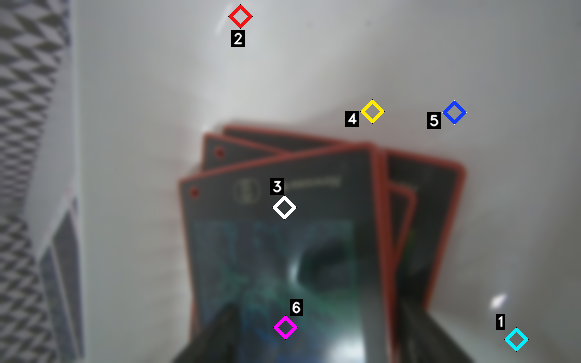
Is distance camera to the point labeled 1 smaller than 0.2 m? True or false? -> true
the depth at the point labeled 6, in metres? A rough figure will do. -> 0.10 m
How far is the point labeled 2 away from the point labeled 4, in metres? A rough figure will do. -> 0.09 m
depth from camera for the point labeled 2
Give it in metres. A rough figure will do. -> 0.13 m
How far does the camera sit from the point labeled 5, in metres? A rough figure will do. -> 0.09 m
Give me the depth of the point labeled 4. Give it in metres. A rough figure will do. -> 0.11 m
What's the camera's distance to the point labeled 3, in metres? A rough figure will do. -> 0.10 m
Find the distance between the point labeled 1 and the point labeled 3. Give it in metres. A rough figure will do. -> 0.11 m
